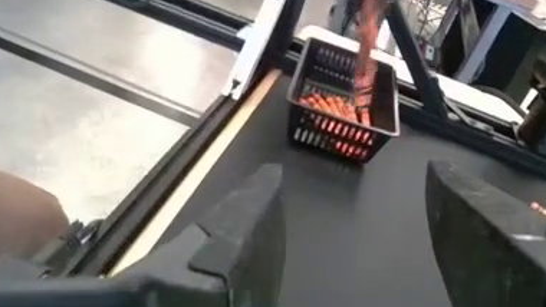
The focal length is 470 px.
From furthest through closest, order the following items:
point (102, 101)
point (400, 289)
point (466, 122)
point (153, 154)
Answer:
point (102, 101), point (153, 154), point (466, 122), point (400, 289)

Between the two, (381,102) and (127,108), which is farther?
(127,108)

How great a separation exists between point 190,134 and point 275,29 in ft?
0.616

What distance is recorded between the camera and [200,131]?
1.470ft

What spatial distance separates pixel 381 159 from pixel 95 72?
163.1cm

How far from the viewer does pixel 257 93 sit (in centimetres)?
52.7

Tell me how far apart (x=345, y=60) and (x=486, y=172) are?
20.7 centimetres

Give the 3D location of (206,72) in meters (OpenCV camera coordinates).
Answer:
(-0.295, -0.365, 2.093)

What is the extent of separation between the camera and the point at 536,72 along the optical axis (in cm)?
54.2

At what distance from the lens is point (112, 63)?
6.409 ft

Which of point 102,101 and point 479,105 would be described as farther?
point 102,101

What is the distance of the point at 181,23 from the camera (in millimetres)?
600

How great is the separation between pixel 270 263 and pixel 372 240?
0.321 meters

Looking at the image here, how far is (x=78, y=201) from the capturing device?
1367 mm

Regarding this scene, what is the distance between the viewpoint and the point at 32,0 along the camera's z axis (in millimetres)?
2189

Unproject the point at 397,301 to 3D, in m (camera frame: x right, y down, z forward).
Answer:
(0.092, 0.109, 0.349)

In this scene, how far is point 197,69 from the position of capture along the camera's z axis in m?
2.085

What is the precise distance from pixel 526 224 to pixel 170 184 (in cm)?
33.4

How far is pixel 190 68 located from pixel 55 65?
0.531m

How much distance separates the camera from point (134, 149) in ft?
5.208

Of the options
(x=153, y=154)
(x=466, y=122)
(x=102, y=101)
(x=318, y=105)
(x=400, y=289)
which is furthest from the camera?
(x=102, y=101)

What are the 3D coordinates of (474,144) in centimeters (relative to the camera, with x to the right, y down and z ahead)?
(24.7, -1.1, 55.6)
